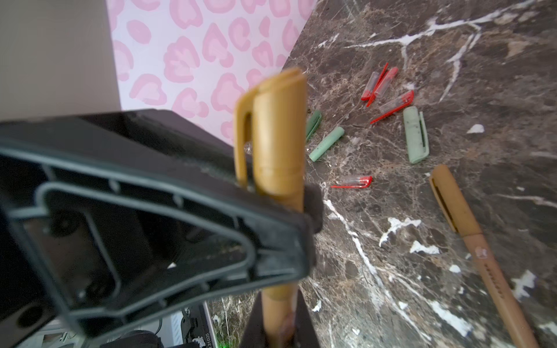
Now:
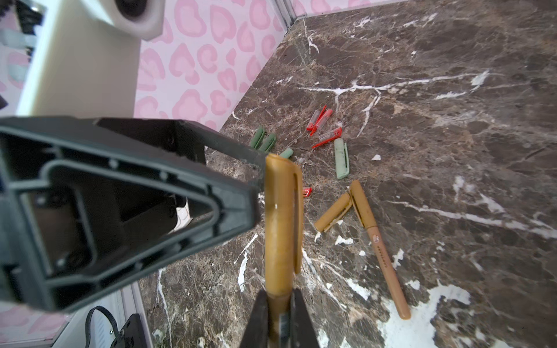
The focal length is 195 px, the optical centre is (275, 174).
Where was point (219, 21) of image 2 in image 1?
out of view
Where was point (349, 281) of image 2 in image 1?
[434, 304]
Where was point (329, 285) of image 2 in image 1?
[403, 305]
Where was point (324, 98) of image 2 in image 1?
[384, 54]
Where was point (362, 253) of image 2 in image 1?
[455, 269]
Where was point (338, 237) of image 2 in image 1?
[415, 244]
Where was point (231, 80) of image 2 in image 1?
[266, 54]
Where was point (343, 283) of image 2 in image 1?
[424, 306]
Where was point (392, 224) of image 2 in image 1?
[509, 231]
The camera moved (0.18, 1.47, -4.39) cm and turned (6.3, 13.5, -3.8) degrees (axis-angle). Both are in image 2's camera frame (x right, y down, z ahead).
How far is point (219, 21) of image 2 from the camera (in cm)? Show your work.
Same point in image 1: out of view, so can't triangulate
Estimated depth ≈ 48.4 cm
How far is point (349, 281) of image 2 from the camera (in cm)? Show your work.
Same point in image 1: (434, 304)
Lens distortion: small, but non-square pixels can throw off triangulation
Estimated depth ≈ 21.7 cm
